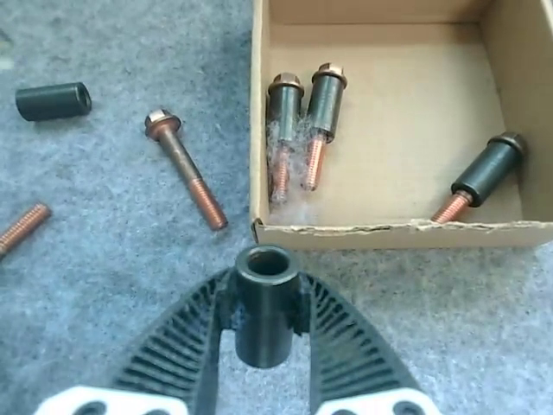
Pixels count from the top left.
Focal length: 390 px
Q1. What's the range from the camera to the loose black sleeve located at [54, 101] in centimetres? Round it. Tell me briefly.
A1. Close to 22 cm.

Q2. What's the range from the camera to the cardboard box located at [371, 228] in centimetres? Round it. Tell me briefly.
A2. Close to 16 cm.

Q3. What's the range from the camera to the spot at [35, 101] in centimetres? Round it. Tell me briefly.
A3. Close to 22 cm.

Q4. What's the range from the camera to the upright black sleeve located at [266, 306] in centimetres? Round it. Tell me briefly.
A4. Close to 11 cm.

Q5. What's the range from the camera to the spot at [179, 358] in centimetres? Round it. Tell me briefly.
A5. Close to 9 cm.

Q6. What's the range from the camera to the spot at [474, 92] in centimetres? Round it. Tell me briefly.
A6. Close to 24 cm.

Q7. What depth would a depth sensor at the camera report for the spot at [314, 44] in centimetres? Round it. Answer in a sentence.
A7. I'd estimate 25 cm.

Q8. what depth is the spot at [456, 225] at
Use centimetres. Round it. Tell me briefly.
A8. Around 16 cm.

